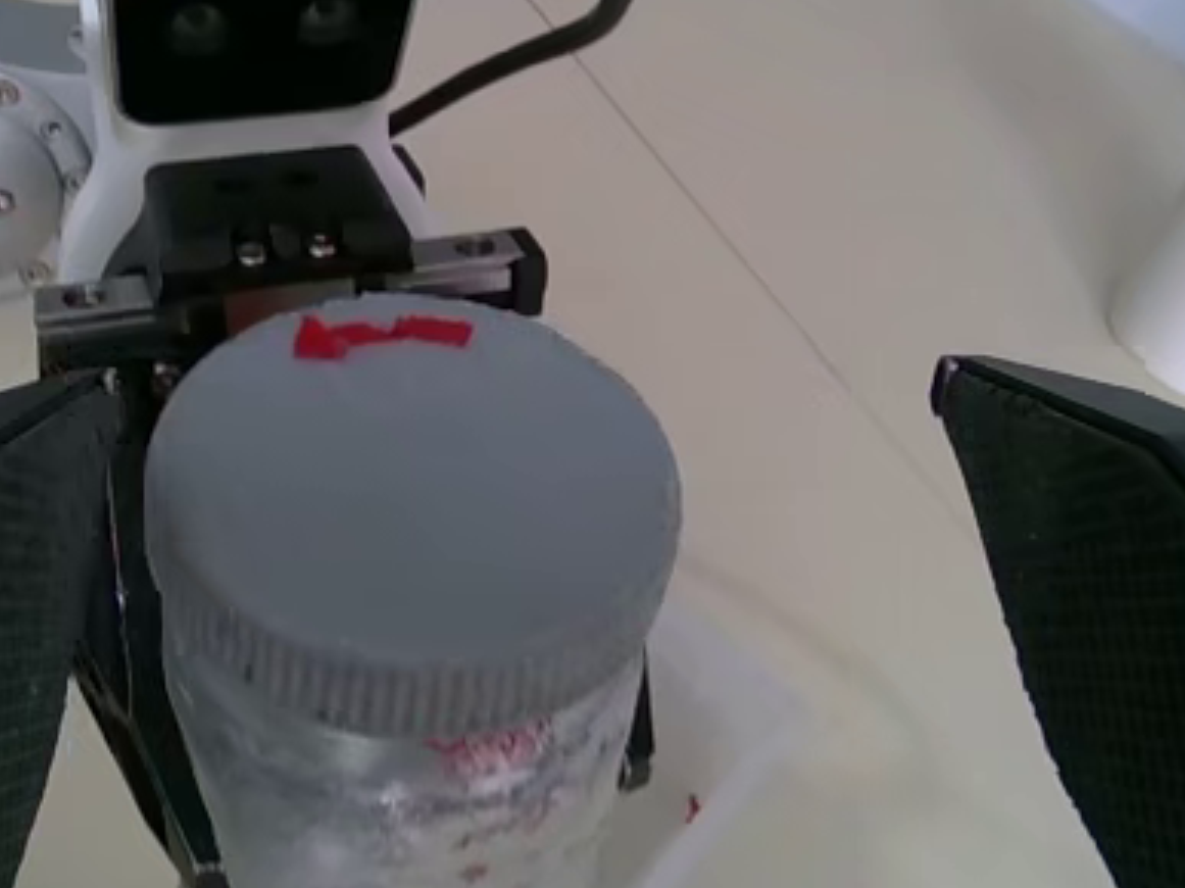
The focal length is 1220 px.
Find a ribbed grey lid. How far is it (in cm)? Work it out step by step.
Location: (414, 540)
Edges: (148, 517), (678, 517)
Size in pixels = 678 - 148 = 530 px
Actual size ≈ 4.6 cm
Depth = focal length × actual size / size in pixels = 1220 × 4.6 / 530 = 10.6 cm
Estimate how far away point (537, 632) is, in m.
0.10
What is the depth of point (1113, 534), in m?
0.08
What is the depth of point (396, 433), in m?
0.11
